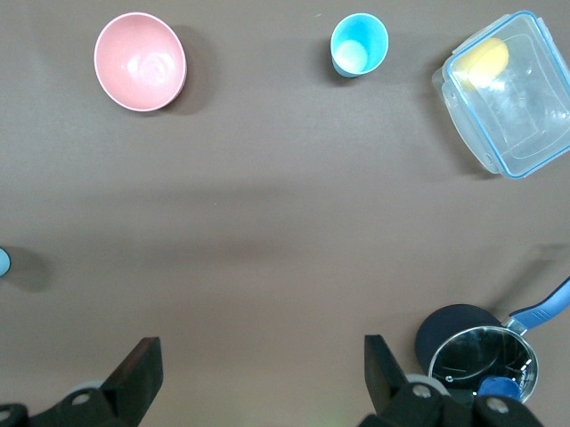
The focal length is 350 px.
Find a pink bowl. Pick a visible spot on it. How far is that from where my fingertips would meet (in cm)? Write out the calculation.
Where the fingertips would meet: pixel (264, 340), depth: about 16.4 cm
Pink bowl: pixel (139, 52), depth: about 53.0 cm
Ahead = object depth - fingertip depth = 53.0 - 16.4 = 36.6 cm
Right of the fingertips: about -21.9 cm
Down from the fingertips: about -31.2 cm
Total distance = sqrt(ahead^2 + right^2 + down^2) = sqrt(36.6^2 + (-21.9)^2 + (-31.2)^2) = 52.8 cm
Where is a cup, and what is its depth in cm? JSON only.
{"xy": [359, 40], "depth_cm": 52.2}
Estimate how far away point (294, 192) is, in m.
0.581
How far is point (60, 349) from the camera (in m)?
0.661
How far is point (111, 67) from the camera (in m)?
0.519
